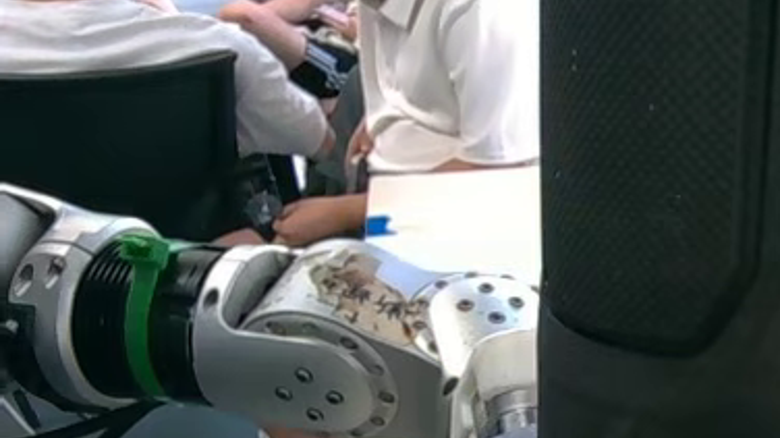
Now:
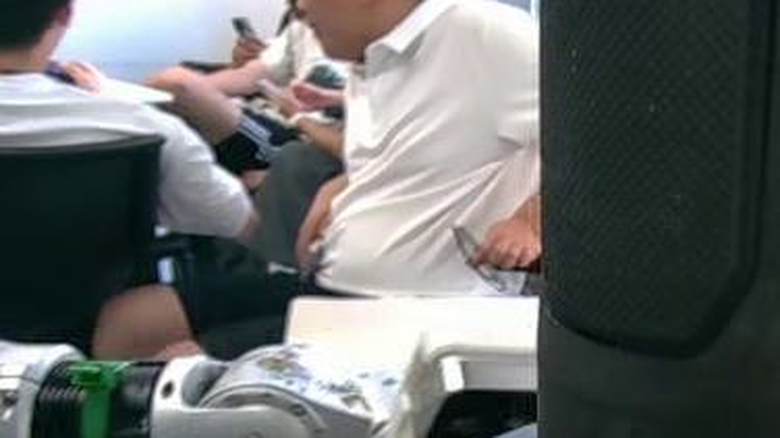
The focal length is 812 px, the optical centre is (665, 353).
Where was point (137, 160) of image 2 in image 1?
[215, 78]
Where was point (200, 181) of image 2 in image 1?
[275, 99]
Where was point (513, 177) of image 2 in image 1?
hidden
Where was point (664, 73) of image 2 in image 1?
on the gripper
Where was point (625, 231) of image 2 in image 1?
on the gripper
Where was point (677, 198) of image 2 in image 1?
on the gripper
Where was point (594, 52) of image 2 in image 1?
on the gripper
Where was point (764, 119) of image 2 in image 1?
on the gripper
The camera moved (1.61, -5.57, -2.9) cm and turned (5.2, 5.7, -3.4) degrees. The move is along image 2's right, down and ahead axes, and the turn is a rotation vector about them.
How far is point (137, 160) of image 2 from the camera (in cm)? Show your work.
Match in image 1: (215, 78)
Lens distortion: too large to triangulate
Depth by eye ≈ 104.5 cm
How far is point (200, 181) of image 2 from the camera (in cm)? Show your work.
Match in image 1: (275, 99)
Lens distortion: too large to triangulate
Depth by eye ≈ 113.2 cm
